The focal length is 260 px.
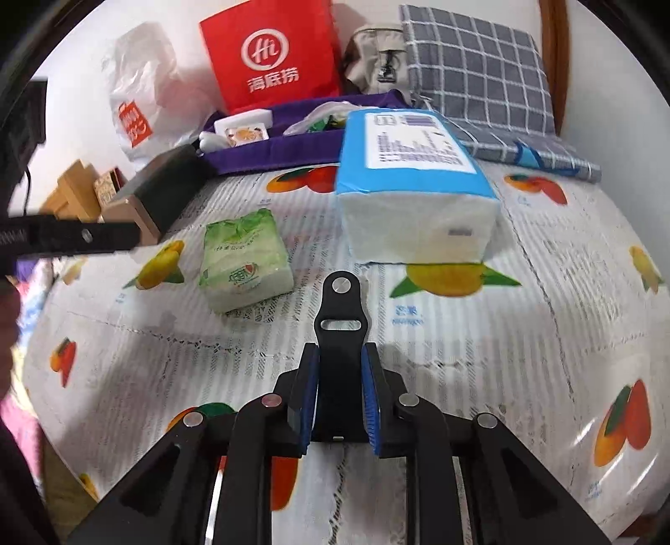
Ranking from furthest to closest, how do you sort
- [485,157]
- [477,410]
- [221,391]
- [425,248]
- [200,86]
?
[200,86], [485,157], [425,248], [221,391], [477,410]

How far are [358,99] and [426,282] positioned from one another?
1.227 feet

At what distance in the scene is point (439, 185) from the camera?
118 millimetres

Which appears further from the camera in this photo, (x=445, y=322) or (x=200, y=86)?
(x=200, y=86)

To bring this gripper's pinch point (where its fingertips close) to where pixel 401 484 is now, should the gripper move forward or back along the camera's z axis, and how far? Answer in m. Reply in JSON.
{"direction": "back", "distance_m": 0.043}

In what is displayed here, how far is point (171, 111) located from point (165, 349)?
446 mm

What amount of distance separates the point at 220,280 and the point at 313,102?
393mm

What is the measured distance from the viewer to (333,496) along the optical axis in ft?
0.28

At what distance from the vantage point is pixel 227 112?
396 millimetres

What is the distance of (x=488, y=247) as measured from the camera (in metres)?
0.16

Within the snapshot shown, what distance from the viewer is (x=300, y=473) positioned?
0.10m

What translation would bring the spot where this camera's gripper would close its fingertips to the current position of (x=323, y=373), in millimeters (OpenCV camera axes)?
(-9, 5, -14)

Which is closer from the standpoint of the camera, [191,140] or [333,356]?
[333,356]

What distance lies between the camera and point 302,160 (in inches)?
10.13

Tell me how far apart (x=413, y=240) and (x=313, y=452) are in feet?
0.41

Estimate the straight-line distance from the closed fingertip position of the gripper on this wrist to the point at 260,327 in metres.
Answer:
0.05

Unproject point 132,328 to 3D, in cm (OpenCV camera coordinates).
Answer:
(-17.0, 3.5, 15.8)

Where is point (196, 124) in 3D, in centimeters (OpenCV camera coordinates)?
(-28.2, -31.3, 37.4)

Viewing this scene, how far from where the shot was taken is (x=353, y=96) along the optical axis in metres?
0.36

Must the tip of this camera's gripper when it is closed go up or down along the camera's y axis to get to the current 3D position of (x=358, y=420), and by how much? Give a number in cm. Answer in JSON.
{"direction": "down", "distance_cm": 2.3}

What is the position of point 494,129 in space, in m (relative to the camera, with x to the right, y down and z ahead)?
(0.220, -0.221, 0.270)

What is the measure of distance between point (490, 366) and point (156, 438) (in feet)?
0.64

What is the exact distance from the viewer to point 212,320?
0.15 meters

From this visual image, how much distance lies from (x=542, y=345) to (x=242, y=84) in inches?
21.82

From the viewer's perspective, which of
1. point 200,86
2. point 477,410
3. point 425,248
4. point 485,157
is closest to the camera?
point 477,410

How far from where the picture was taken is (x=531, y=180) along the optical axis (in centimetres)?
20.9

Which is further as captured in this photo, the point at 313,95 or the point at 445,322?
the point at 313,95
